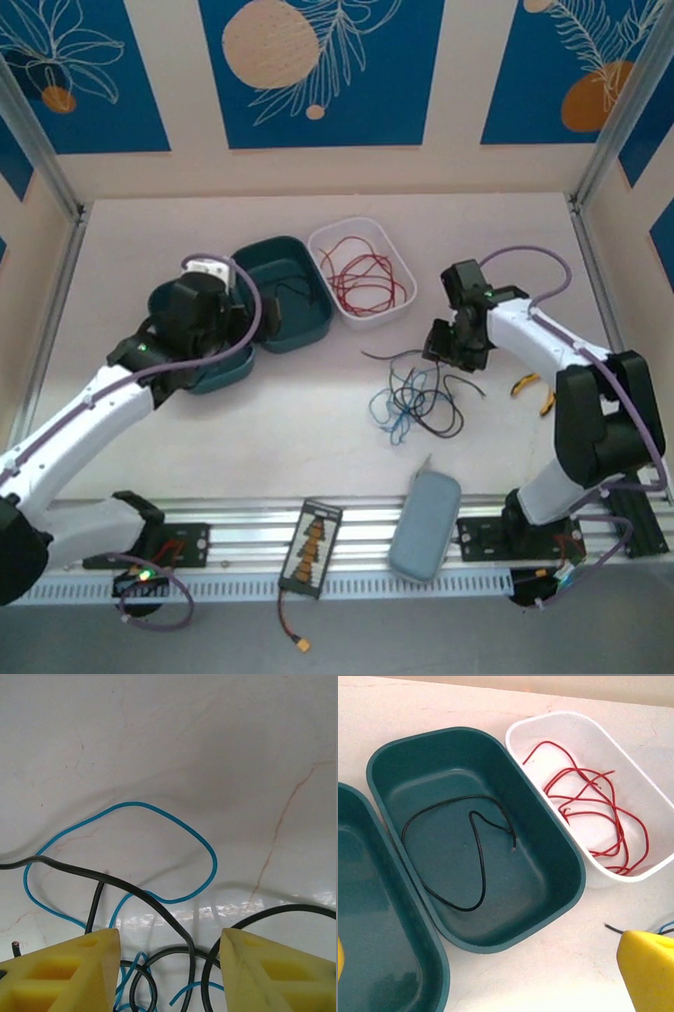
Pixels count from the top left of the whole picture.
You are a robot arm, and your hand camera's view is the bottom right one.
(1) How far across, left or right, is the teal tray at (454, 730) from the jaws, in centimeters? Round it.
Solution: Left by 3 cm
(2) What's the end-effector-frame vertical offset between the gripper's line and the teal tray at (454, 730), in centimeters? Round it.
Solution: Up by 5 cm
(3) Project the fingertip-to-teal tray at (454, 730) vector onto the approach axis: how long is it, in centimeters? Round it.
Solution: 28 cm
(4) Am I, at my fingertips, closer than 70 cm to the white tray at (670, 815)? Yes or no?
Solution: Yes
